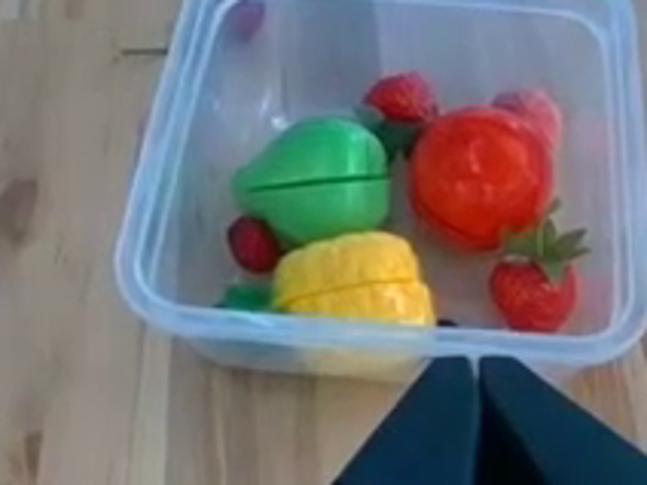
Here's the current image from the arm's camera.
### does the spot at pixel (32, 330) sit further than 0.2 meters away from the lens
Yes.

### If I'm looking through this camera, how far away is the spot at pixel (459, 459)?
0.079 meters.

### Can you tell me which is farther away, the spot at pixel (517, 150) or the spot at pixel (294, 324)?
The spot at pixel (517, 150).

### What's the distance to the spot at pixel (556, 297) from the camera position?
0.354 meters.

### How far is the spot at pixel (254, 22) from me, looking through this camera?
0.402 meters.

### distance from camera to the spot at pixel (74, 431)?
0.355 meters.

